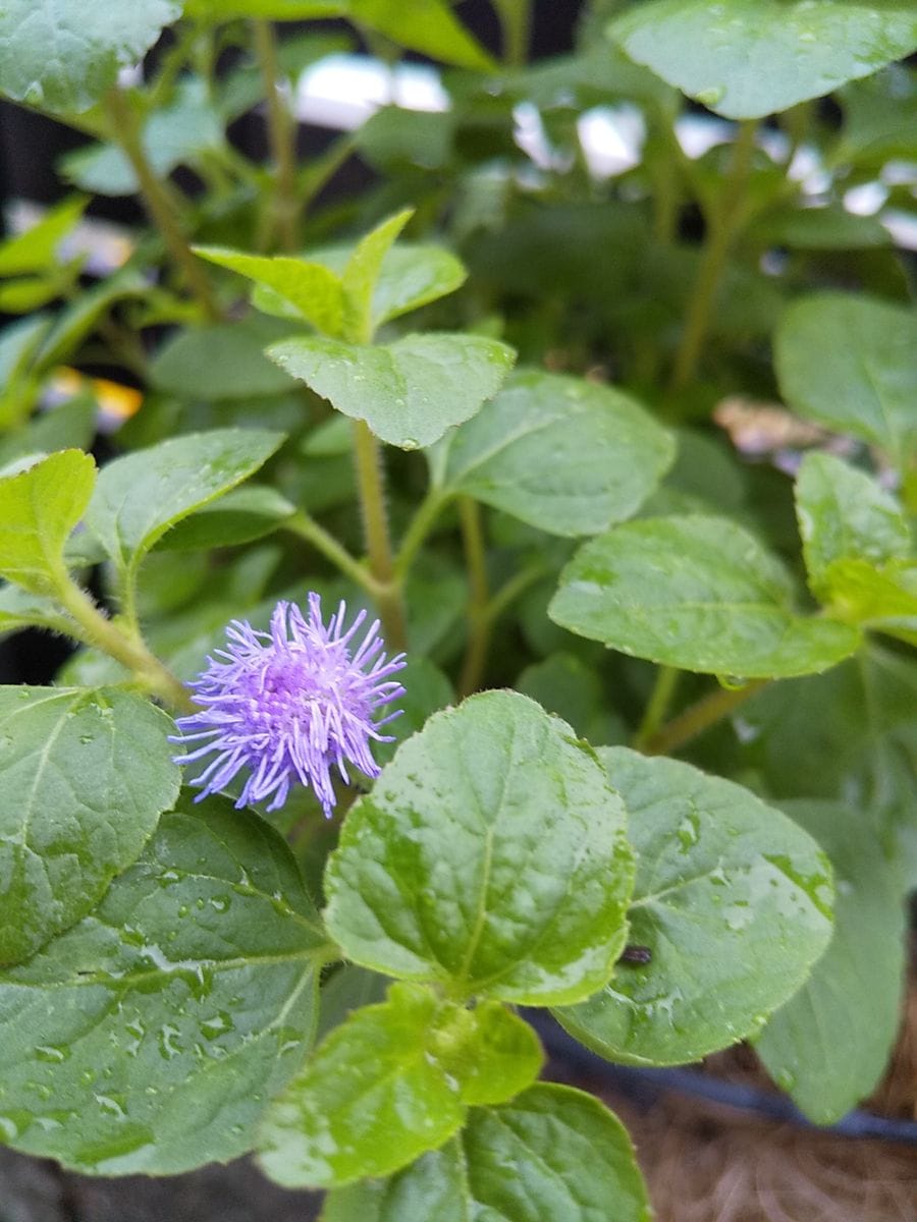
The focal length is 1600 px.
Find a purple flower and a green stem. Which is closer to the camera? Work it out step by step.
Purple flower: at (291, 704), depth ≈ 18.6 cm
Green stem: at (713, 259), depth ≈ 29.7 cm
Comparison: 18.6 < 29.7
Answer: purple flower
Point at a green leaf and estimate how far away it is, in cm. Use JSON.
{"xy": [705, 915], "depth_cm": 19.2}
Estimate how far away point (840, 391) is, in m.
0.270
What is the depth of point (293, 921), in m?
0.191
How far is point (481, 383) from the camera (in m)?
0.193
